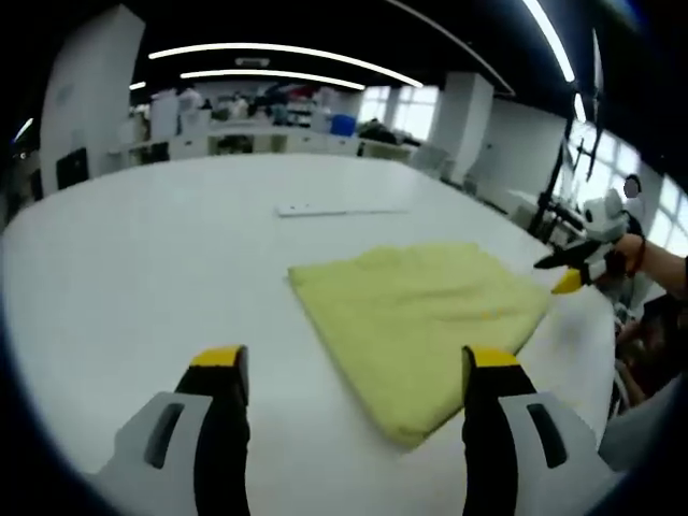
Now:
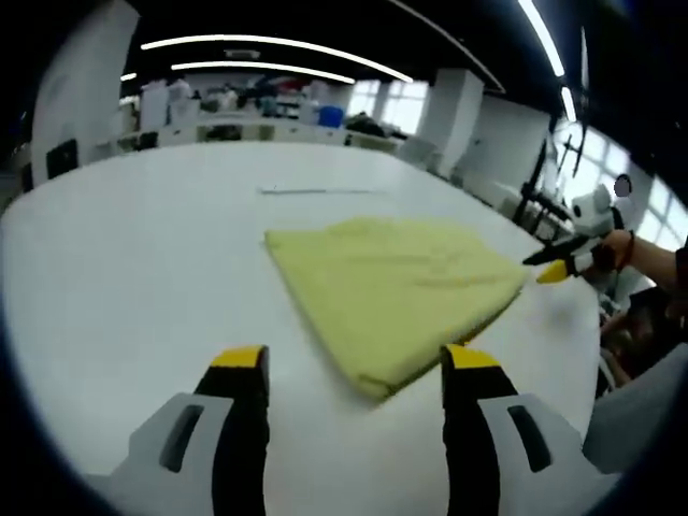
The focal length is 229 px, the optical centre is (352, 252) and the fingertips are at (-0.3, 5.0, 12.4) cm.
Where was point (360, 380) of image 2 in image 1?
[398, 433]
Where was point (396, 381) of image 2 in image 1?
[429, 428]
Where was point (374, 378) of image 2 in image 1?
[412, 430]
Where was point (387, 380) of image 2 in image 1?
[422, 429]
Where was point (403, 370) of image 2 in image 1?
[435, 417]
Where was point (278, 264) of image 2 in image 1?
[304, 303]
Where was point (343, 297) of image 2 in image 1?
[374, 341]
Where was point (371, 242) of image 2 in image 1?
[397, 275]
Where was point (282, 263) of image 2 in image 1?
[307, 302]
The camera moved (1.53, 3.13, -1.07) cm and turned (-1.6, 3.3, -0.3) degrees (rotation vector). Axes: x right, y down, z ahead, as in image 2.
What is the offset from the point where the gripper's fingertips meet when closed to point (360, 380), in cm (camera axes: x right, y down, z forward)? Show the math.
Same point in image 1: (398, 433)
Lens distortion: too large to triangulate
Depth by eye: about 13.0 cm
Right of the camera: about 0.5 cm
Down from the camera: about 8.2 cm
Offset = (right, down, depth) - fingertips = (0.5, 8.2, 13.0) - (-0.3, 5.0, 12.4) = (0.8, 3.2, 0.6) cm
Between the fingers? no
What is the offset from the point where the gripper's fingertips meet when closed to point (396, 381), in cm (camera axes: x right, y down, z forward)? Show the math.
Same point in image 1: (429, 428)
Lens distortion: too large to triangulate
Depth by eye: about 13.3 cm
Right of the camera: about 2.9 cm
Down from the camera: about 8.6 cm
Offset = (right, down, depth) - fingertips = (2.9, 8.6, 13.3) - (-0.3, 5.0, 12.4) = (3.2, 3.6, 0.9) cm
Between the fingers? no
